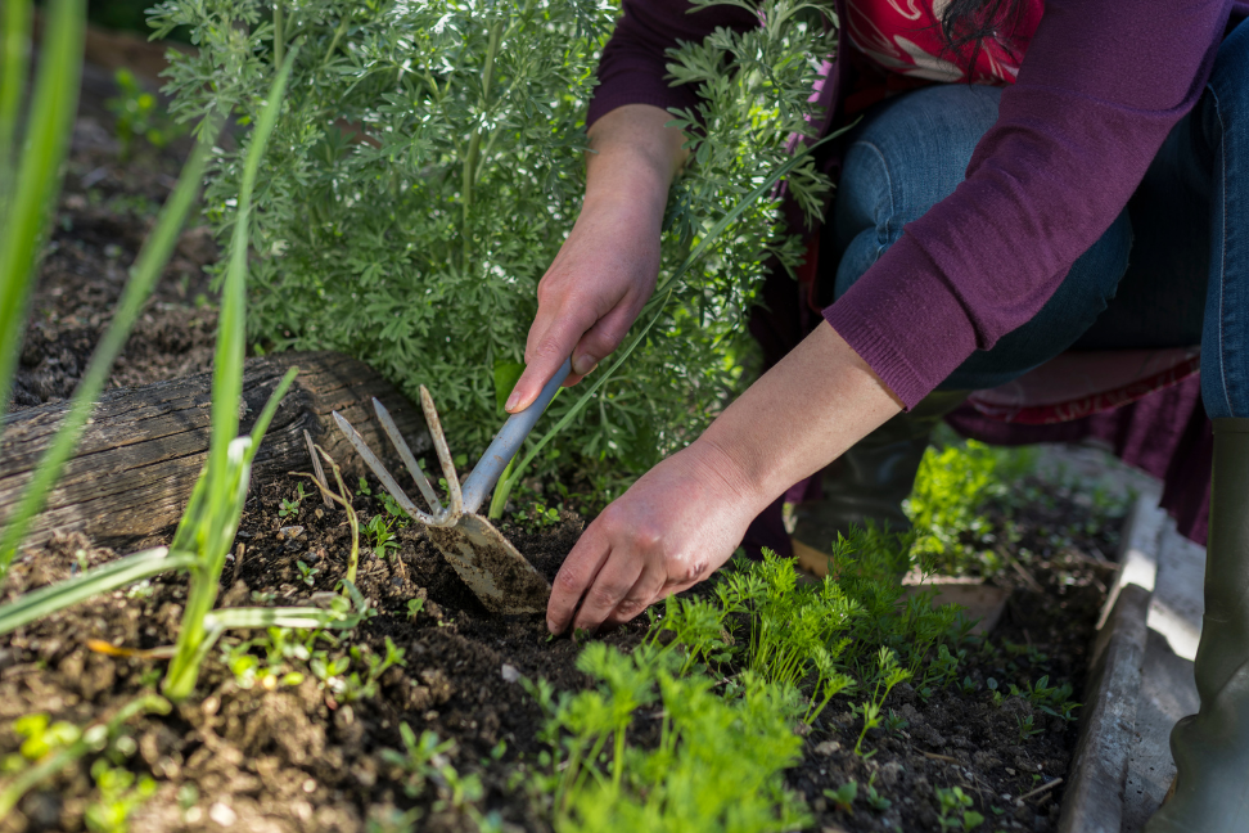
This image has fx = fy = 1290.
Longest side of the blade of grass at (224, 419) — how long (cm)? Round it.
33 cm
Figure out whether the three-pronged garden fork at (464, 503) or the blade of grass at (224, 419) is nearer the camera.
the blade of grass
